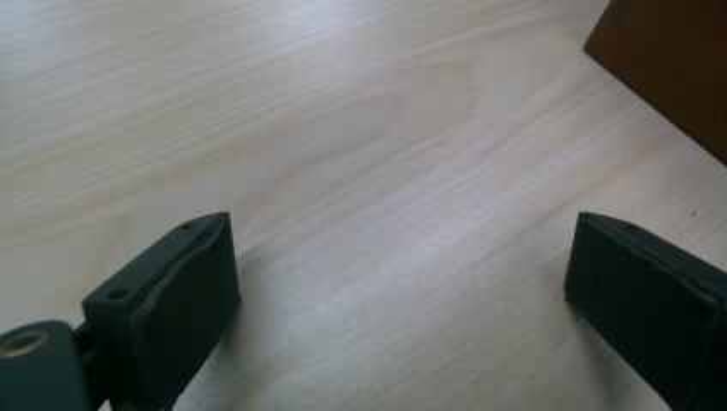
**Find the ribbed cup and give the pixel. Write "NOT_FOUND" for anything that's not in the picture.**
NOT_FOUND

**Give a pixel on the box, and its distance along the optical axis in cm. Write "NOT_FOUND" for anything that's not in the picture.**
(x=678, y=59), 11.5 centimetres

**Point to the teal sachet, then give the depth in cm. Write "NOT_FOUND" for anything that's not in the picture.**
NOT_FOUND

